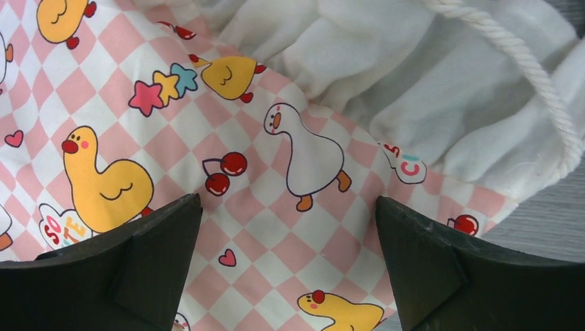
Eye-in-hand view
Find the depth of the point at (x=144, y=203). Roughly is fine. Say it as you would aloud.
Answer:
one hundred thirty-one millimetres
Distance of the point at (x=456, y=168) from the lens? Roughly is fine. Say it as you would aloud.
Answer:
one hundred fifty-nine millimetres
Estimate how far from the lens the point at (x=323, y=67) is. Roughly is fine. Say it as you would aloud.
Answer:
one hundred fifty-one millimetres
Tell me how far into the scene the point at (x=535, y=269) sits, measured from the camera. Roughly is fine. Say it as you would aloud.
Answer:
fifty-two millimetres
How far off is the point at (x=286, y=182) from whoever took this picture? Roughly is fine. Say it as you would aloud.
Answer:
one hundred thirty-three millimetres
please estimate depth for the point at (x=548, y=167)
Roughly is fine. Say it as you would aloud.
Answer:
one hundred forty-four millimetres
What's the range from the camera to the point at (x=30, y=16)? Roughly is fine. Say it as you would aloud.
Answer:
one hundred forty-three millimetres
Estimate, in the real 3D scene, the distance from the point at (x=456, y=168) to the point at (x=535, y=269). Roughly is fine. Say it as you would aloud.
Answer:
one hundred seventeen millimetres
